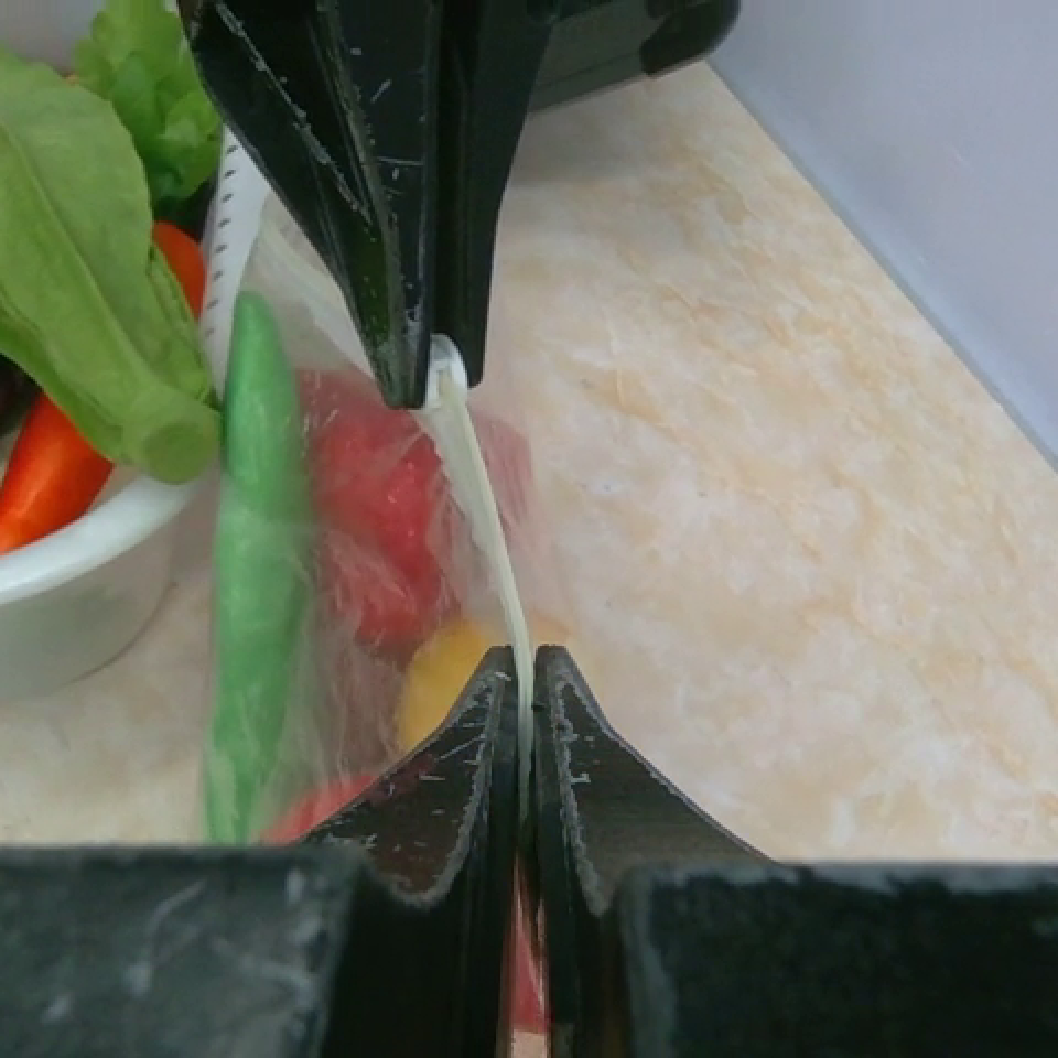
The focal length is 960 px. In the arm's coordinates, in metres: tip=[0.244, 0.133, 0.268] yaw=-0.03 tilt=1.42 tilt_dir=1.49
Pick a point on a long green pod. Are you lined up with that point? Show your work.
Long green pod: pixel (261, 563)
Spot straight below the gripper: (326, 928)
Gap right in the image ≈ -0.044 m
Gap up in the image ≈ 0.058 m
Image right, in the arm's axes = (cos(yaw), sin(yaw)) = (cos(-0.03), sin(-0.03)) = (1.000, -0.030)
Image up, in the arm's axes = (-sin(yaw), cos(yaw)) = (0.030, 1.000)
Move = gap right × image right + gap up × image up = -0.044 × (1.000, -0.030) + 0.058 × (0.030, 1.000) = (-0.042, 0.059) m
Target = tip + move = (0.244, 0.133) + (-0.042, 0.059) = (0.202, 0.192) m
Length of the move = √((-0.042)² + 0.059²) = 0.072 m
Lined up (within 0.02 m)? 0.072 ≥ 0.02, so no
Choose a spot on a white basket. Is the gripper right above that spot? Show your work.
White basket: pixel (27, 649)
Spot straight below the gripper: (326, 928)
Gap right in the image ≈ -0.114 m
Gap up in the image ≈ 0.073 m
Image right, in the arm's axes = (cos(yaw), sin(yaw)) = (cos(-0.03), sin(-0.03)) = (1.000, -0.030)
Image up, in the arm's axes = (-sin(yaw), cos(yaw)) = (0.030, 1.000)
Move = gap right × image right + gap up × image up = -0.114 × (1.000, -0.030) + 0.073 × (0.030, 1.000) = (-0.112, 0.076) m
Target = tip + move = (0.244, 0.133) + (-0.112, 0.076) = (0.132, 0.209) m
Length of the move = √((-0.112)² + 0.076²) = 0.135 m
Lined up (within 0.02 m)? 0.135 ≥ 0.02, so no
